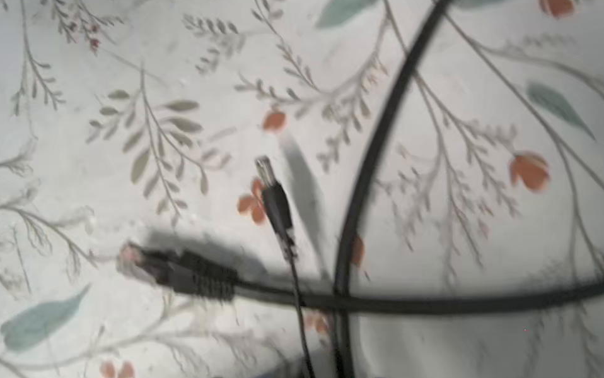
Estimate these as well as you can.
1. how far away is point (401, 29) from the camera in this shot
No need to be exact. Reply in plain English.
Point (401, 29) appears at a camera distance of 18 centimetres.
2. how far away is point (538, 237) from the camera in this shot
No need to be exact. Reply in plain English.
Point (538, 237) appears at a camera distance of 16 centimetres.
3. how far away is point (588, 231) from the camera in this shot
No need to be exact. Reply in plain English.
Point (588, 231) appears at a camera distance of 16 centimetres.
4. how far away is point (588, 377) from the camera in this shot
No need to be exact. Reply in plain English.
Point (588, 377) appears at a camera distance of 15 centimetres.
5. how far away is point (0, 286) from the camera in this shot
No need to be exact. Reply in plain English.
Point (0, 286) appears at a camera distance of 16 centimetres.
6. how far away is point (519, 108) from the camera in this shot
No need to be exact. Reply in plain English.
Point (519, 108) appears at a camera distance of 17 centimetres.
